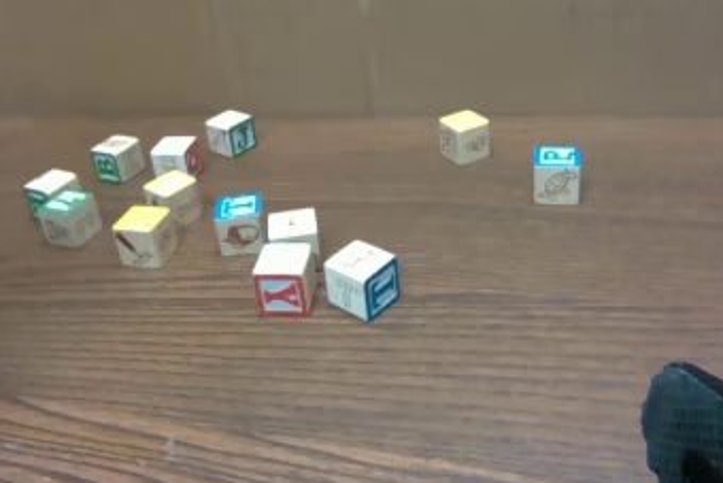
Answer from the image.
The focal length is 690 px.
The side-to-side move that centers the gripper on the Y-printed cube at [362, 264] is 2.4cm to the right.
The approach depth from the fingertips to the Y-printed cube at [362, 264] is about 25.2cm.
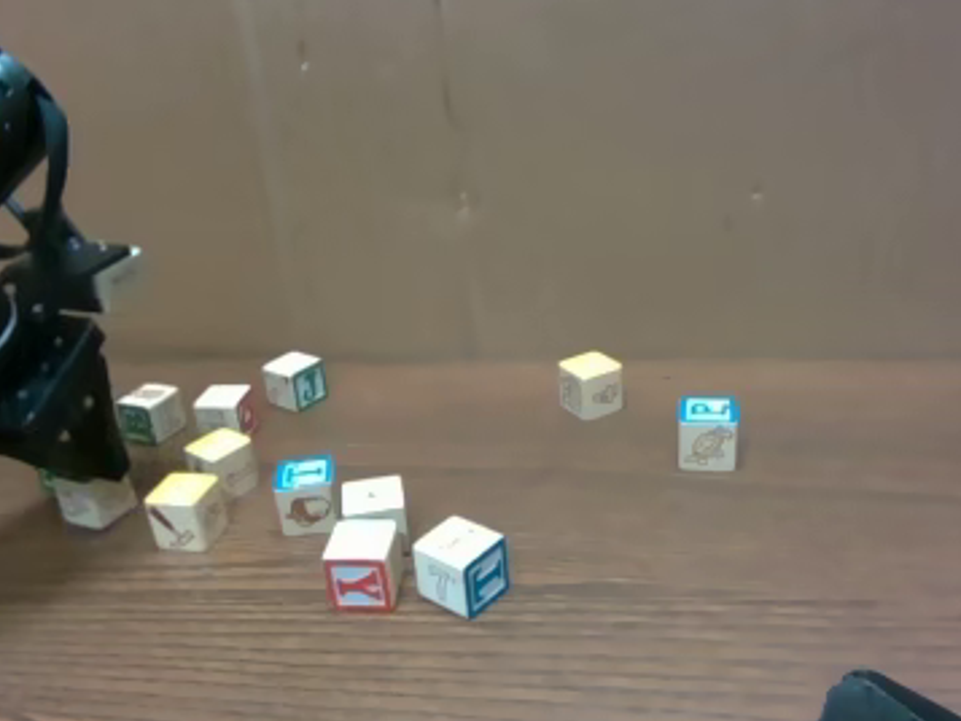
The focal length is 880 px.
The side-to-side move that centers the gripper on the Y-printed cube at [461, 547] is 2.4cm to the right.
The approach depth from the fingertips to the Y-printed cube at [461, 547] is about 25.2cm.
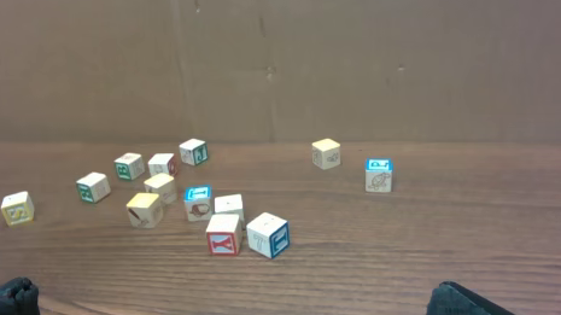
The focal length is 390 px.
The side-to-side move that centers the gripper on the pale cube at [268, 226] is 2.4cm to the right.
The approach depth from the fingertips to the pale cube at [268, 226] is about 25.5cm.
